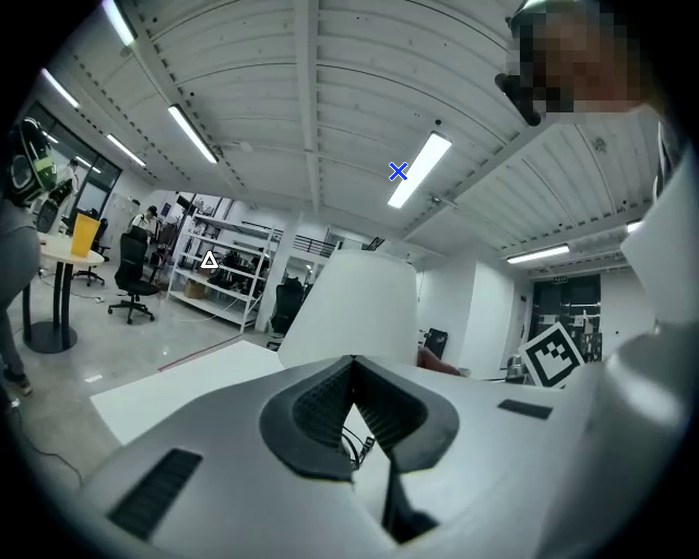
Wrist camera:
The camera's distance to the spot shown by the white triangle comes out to 9.2 feet.
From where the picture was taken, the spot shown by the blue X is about 6.7 feet away.
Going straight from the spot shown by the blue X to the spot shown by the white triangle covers 12.6 feet.
